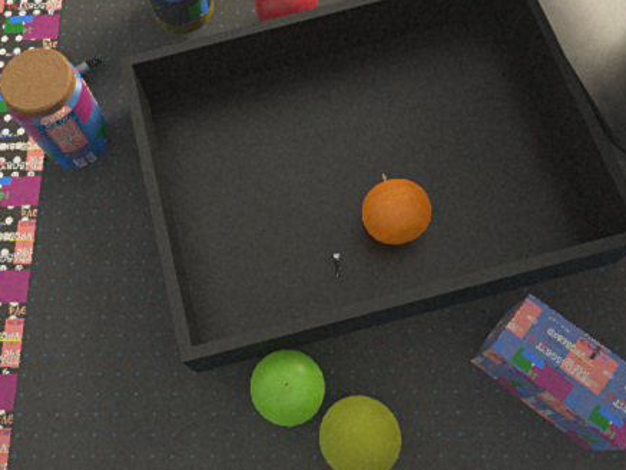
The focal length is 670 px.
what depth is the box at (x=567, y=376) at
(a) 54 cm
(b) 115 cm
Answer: (a)
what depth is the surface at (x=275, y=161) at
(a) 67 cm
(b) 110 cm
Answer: (a)
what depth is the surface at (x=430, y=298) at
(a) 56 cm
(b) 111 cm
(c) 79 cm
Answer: (a)
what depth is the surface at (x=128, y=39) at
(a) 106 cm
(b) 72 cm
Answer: (b)
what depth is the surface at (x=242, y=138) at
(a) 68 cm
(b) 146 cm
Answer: (a)
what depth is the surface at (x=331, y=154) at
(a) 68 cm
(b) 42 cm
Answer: (a)
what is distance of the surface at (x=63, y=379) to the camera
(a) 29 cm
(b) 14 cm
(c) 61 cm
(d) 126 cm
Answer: (c)
